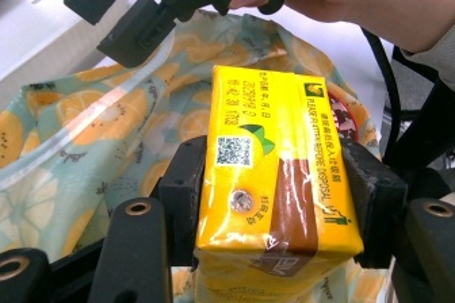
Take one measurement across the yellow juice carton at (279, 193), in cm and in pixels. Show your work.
Physical size ≈ 4.0 cm
Opposite edges: (203, 185), (351, 201)
Size in pixels = √((351 - 203)² + (201 - 185)²) = 149 px
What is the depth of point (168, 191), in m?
0.072
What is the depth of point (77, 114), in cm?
16.0
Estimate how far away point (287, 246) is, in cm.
7.1
